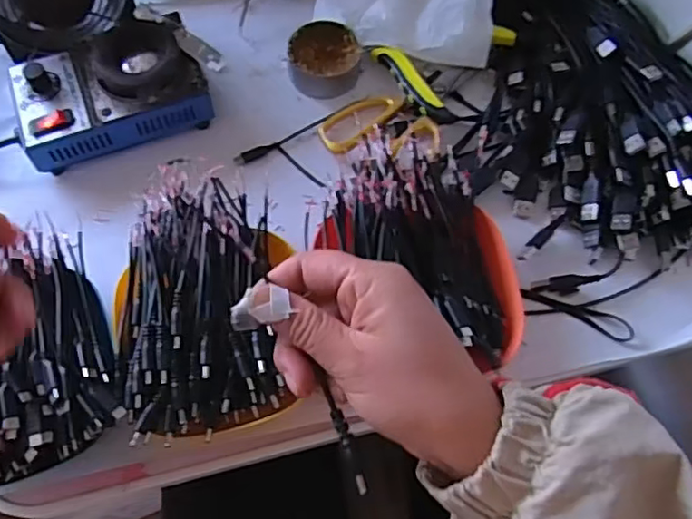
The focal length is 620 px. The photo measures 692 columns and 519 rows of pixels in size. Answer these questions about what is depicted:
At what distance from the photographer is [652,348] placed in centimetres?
44.1

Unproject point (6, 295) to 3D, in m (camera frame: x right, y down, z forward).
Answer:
(-0.154, 0.016, 0.270)

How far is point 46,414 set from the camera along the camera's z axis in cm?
37.2

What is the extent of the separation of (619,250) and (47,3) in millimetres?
493

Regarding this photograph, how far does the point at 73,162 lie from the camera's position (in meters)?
0.484

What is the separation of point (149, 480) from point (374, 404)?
20.8 cm

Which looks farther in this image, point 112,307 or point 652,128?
point 652,128

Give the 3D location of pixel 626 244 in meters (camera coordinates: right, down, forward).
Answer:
(0.200, -0.011, 0.458)

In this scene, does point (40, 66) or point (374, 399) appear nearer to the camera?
point (374, 399)

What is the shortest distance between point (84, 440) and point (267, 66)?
343 mm

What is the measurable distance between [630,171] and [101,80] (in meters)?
0.404

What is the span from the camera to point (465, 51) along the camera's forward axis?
0.525 m

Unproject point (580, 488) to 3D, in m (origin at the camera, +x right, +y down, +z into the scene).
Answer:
(0.093, 0.091, 0.251)

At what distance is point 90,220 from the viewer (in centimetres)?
46.8

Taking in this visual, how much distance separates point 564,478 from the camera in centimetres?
25.2

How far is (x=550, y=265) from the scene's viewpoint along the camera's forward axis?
0.467 meters

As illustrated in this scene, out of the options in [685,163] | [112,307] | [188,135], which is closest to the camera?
[112,307]

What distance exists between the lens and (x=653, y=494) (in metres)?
0.260

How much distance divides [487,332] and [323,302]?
0.159 m

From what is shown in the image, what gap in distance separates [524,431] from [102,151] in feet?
1.257

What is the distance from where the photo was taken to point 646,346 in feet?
1.443

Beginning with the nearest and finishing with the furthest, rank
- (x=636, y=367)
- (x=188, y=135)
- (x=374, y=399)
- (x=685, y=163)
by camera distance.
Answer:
(x=374, y=399), (x=685, y=163), (x=188, y=135), (x=636, y=367)
